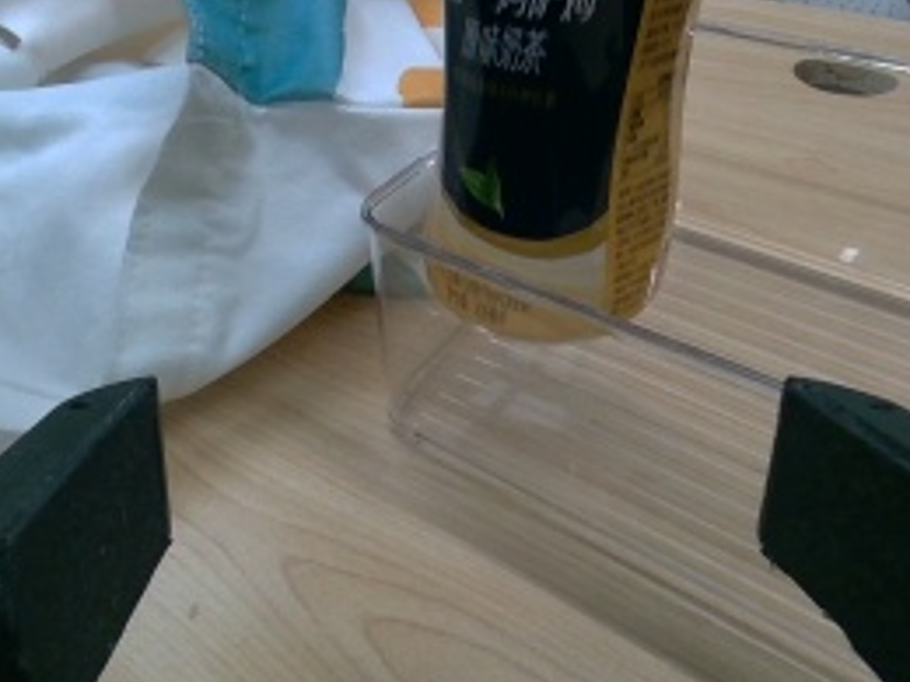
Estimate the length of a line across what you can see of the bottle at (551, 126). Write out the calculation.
Physical size ≈ 5.0 cm
Edges: (447, 121), (678, 133)
Size in the image = √((678 - 447)² + (133 - 121)²) = 231 px
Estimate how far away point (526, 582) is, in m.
0.199
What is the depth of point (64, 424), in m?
0.084
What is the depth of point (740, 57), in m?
0.413
